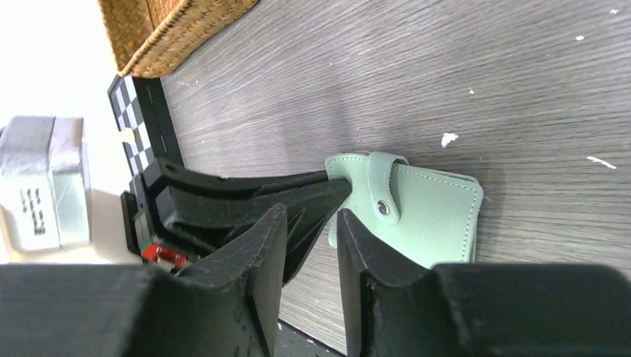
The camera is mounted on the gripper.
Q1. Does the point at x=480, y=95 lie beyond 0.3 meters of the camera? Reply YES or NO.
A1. NO

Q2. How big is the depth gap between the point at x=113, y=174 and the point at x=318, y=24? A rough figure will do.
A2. 0.39 meters

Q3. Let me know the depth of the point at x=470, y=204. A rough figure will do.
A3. 0.17 meters

